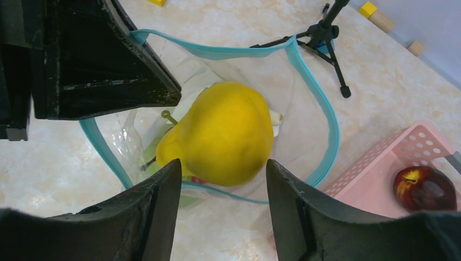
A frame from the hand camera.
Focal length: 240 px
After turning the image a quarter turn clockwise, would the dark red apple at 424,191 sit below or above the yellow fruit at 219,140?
Below.
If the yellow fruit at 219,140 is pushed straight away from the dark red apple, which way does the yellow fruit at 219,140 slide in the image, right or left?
Left.
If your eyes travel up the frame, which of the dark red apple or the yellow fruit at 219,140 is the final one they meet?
The yellow fruit.
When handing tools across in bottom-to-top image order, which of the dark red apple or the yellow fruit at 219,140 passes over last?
The yellow fruit.
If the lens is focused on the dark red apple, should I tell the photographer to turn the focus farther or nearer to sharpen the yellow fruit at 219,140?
Nearer.
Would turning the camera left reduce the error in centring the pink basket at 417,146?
No.
